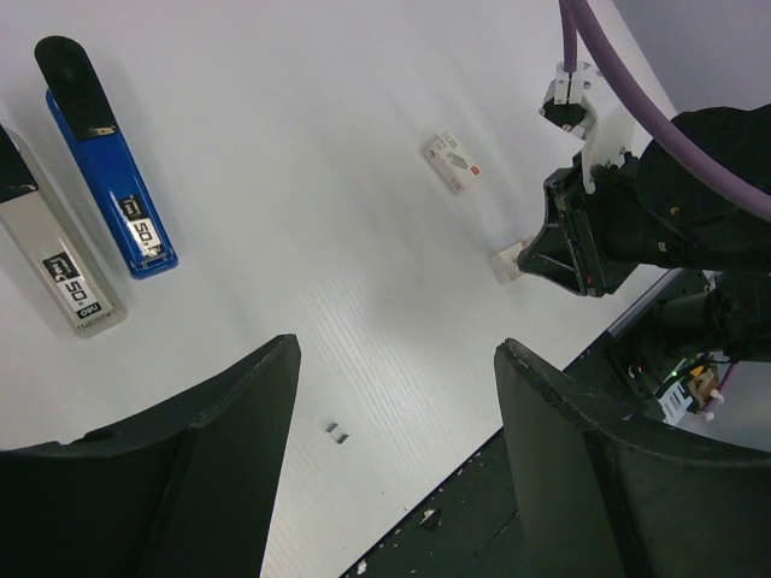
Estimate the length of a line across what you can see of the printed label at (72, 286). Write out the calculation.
Physical size ~ 3.9 cm
Endpoints: (53, 256), (90, 314)
Size in the image = sqrt((90 - 53)**2 + (314 - 256)**2) = 69 px
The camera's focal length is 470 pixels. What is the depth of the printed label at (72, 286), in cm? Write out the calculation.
Distance from the camera = focal length * physical size / size in the image = 470 * 3.9 / 69 = 26.6 cm
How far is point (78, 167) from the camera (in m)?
0.321
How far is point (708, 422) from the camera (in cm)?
52.9
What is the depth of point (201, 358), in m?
0.333
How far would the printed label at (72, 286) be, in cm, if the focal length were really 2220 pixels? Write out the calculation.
Distance from the camera = focal length * physical size / size in the image = 2220 * 3.9 / 69 = 125.5 cm
